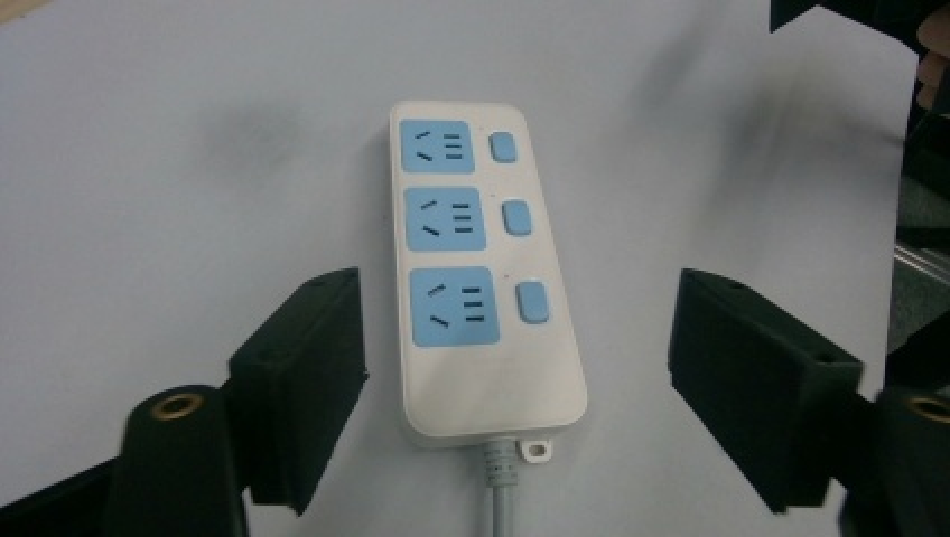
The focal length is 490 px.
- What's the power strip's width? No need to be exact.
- 7 centimetres.
